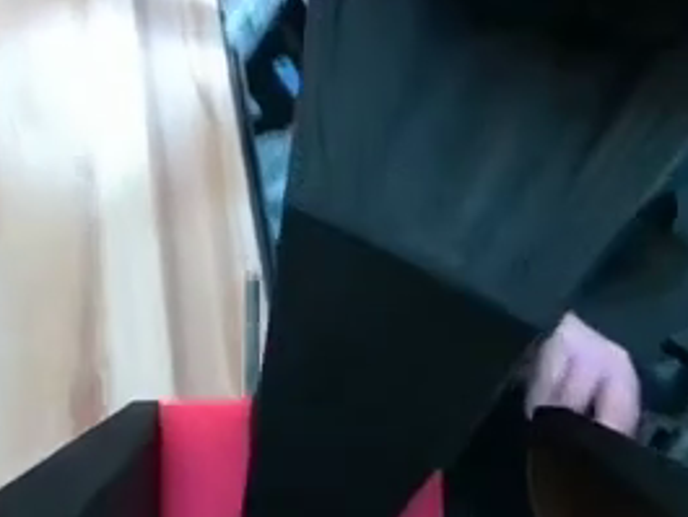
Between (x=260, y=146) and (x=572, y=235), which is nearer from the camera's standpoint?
(x=572, y=235)

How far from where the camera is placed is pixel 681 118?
8.0 cm

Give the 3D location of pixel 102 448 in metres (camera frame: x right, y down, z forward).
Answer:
(-0.025, 0.020, 0.085)

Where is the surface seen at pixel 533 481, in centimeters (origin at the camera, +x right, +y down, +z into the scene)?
(2.2, 2.7, 10.1)

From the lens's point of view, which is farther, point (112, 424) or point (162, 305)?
point (162, 305)

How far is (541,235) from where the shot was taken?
82 millimetres

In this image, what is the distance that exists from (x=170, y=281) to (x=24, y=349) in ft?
0.32

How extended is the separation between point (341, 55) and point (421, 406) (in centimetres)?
3.5

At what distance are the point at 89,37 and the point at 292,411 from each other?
261 millimetres

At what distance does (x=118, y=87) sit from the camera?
1.048ft

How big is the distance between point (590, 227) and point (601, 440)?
0.98 inches

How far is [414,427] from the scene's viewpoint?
0.09m

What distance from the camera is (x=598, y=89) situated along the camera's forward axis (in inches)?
3.27

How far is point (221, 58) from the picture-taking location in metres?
0.46

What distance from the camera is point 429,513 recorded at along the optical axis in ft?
0.30

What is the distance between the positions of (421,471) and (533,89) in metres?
0.04

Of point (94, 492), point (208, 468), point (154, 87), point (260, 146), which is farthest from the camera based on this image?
point (260, 146)

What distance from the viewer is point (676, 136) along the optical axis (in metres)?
0.08

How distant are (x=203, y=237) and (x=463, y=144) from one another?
0.28 meters

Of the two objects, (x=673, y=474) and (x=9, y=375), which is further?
(x=9, y=375)

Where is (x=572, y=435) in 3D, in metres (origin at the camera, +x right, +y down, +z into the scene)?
(0.025, 0.019, 0.093)

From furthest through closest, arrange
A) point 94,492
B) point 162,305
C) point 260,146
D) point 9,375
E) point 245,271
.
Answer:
point 260,146 → point 245,271 → point 162,305 → point 9,375 → point 94,492

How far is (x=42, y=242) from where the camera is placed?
238 millimetres
